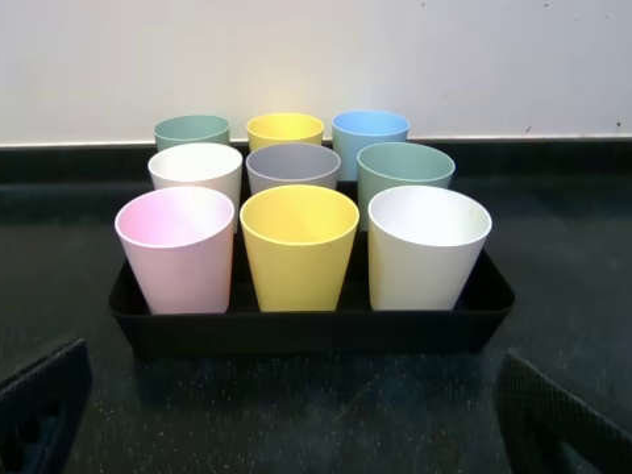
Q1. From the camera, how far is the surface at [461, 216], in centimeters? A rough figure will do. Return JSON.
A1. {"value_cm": 31}

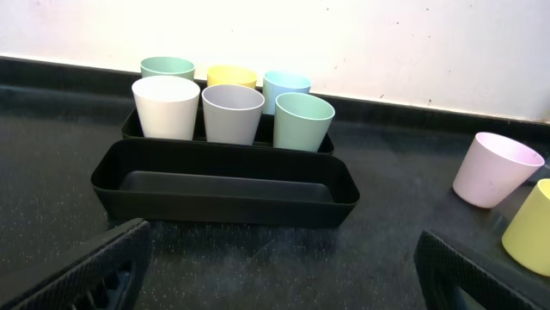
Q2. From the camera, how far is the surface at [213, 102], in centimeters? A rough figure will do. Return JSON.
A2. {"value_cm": 37}

